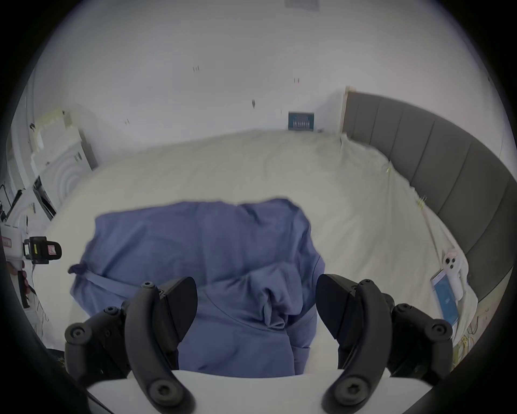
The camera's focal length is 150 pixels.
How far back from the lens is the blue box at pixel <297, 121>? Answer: 900 mm
